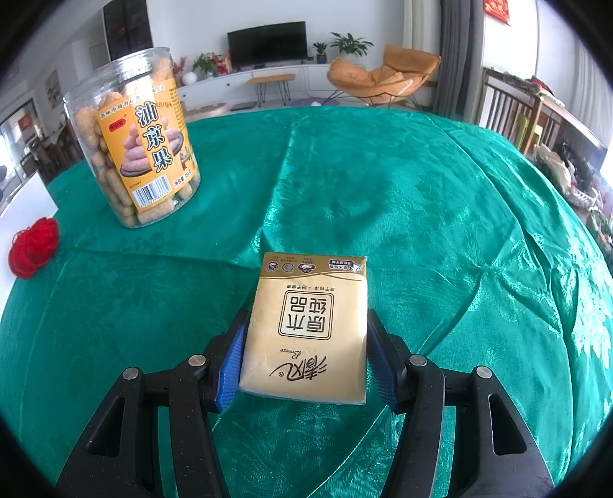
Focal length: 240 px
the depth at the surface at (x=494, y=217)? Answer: 6.7 in
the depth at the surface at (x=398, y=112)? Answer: 13.8 in
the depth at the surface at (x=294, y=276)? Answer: 4.3 in
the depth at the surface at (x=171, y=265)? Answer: 6.2 in
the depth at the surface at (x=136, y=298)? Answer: 5.5 in
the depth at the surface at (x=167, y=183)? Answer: 7.1 in
